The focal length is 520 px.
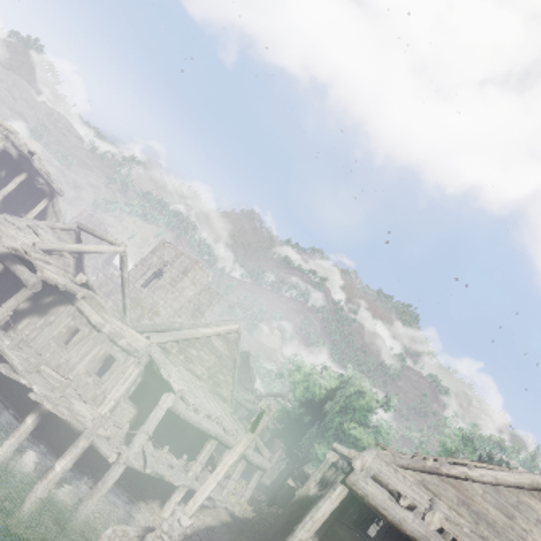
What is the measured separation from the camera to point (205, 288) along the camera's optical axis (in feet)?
155

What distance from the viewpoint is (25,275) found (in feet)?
69.3

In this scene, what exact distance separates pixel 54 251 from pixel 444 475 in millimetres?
20616

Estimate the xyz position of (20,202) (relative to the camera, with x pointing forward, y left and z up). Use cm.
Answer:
(3597, 1665, 457)

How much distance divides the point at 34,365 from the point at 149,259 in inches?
1024

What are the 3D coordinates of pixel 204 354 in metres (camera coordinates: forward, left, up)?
(23.47, 2.86, -3.74)

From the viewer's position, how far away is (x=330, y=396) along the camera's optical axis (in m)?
38.4

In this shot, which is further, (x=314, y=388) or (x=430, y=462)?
(x=314, y=388)

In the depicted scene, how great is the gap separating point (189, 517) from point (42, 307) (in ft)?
41.7

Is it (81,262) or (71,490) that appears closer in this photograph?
(71,490)

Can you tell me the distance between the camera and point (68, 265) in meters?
33.1

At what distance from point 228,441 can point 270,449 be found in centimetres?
3070

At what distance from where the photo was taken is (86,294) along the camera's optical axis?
22.7m

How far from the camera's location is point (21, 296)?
20.6m

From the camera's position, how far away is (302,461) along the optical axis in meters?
36.8

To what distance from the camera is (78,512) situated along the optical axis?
1728cm

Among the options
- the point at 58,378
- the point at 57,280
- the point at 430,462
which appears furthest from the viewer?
the point at 57,280

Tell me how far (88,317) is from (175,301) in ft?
61.5

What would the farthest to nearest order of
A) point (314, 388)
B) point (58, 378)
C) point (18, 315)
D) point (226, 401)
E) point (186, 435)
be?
point (314, 388), point (226, 401), point (186, 435), point (18, 315), point (58, 378)

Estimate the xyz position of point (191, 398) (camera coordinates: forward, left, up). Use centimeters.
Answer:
(2017, 293, -486)

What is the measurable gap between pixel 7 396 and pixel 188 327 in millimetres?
7498

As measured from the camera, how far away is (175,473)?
20605 millimetres
